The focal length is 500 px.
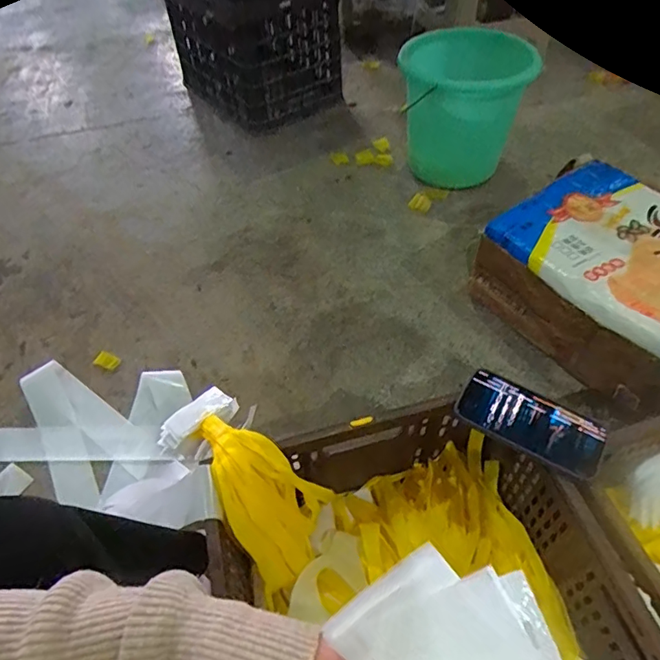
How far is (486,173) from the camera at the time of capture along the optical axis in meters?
1.234

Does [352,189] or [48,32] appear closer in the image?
[352,189]

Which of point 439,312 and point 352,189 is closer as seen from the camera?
point 439,312

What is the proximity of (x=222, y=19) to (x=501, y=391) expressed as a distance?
1237 millimetres

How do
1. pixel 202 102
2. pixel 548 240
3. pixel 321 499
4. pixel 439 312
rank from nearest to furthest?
pixel 321 499 → pixel 548 240 → pixel 439 312 → pixel 202 102

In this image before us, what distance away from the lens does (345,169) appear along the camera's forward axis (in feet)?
4.318

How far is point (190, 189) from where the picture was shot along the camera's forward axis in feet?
4.400

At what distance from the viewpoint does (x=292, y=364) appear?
0.943 m

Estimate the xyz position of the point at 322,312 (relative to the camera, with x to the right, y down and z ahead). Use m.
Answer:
(-0.015, -0.035, 1.025)

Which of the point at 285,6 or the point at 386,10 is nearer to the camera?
the point at 285,6

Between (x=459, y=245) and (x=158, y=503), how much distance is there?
2.708ft

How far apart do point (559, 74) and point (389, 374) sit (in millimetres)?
1346

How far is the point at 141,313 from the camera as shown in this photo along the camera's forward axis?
1.048m

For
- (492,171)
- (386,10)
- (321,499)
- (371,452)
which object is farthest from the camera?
(386,10)

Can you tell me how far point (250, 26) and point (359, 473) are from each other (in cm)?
117.5

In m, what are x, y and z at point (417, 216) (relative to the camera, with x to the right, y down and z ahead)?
(0.210, -0.274, 1.207)

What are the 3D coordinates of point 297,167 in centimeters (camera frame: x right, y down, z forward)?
(-8.7, -44.2, 136.1)

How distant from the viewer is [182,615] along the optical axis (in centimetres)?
21.9

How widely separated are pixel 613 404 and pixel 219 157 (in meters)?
1.119

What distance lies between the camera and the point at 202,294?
1.078 metres

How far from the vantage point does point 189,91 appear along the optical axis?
1.597 m

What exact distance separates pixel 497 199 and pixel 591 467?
32.40 inches

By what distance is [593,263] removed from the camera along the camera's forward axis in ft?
2.693
